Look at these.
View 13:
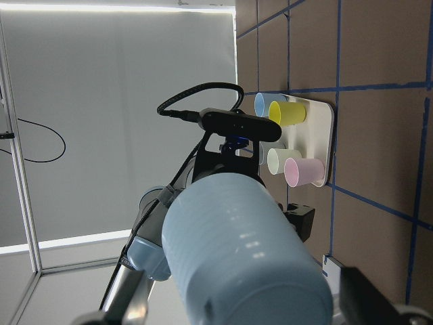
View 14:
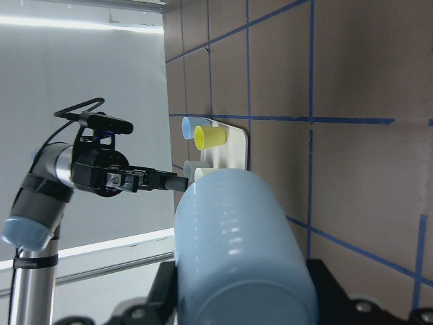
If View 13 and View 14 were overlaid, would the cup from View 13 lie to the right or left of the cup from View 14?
right
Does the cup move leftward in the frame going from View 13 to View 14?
yes
